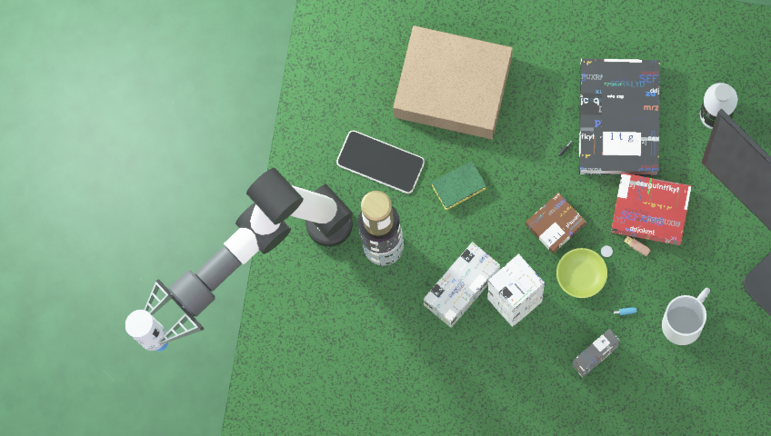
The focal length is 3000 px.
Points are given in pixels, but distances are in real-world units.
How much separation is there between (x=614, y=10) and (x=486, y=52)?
27.0 centimetres

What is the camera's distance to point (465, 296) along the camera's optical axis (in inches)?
214.04

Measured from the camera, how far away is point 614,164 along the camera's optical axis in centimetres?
551.7

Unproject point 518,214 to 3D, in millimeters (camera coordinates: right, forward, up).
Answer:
(246, 5537, 6)

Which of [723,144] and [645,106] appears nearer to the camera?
[723,144]

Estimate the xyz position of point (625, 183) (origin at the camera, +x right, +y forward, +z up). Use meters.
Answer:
(0.441, 5.507, 0.064)

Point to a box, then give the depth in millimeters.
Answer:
(555,222), 5503 millimeters

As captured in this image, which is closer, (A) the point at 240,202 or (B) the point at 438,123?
(B) the point at 438,123

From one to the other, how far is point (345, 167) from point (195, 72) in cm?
77.8

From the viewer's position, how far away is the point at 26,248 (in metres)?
6.164

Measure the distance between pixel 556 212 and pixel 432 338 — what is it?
32.6cm

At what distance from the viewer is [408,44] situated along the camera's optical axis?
553.6cm

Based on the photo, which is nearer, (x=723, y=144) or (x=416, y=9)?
(x=723, y=144)

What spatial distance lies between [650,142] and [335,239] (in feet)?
1.988

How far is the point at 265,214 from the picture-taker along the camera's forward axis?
5.056m

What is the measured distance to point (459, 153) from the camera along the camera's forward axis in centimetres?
556.5

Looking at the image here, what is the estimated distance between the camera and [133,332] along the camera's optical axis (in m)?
5.115

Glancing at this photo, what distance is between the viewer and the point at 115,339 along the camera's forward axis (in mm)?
6118

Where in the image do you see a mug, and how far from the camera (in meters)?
(685,318), 5.483 meters
